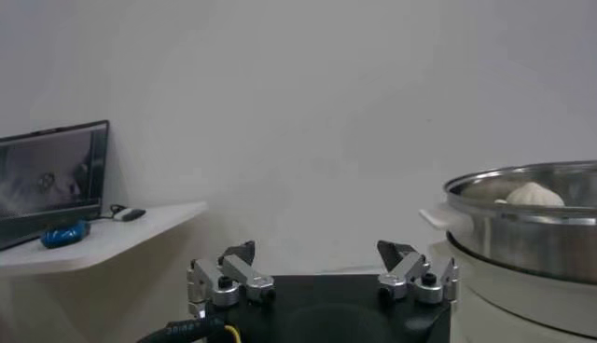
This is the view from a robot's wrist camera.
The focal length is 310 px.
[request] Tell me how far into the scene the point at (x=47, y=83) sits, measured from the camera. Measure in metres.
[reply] 0.800 m.
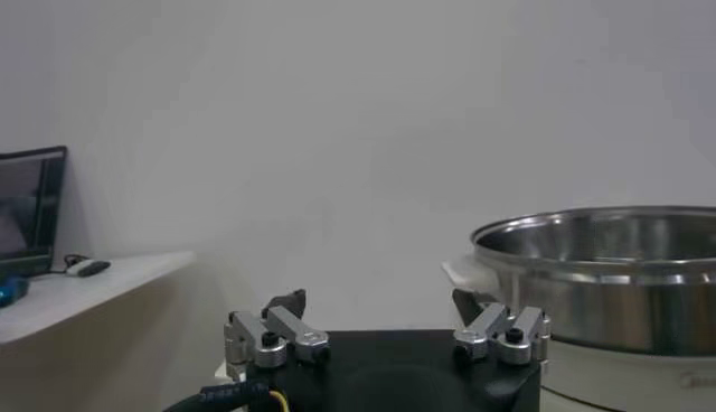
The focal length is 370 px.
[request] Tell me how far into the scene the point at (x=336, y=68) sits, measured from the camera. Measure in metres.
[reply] 0.682 m.
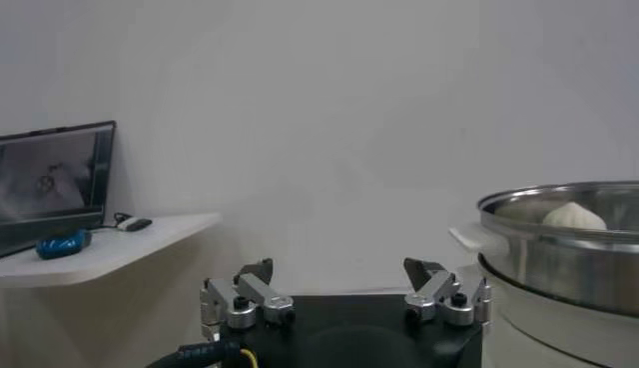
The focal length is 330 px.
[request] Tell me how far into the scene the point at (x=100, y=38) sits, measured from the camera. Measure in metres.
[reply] 0.757 m.
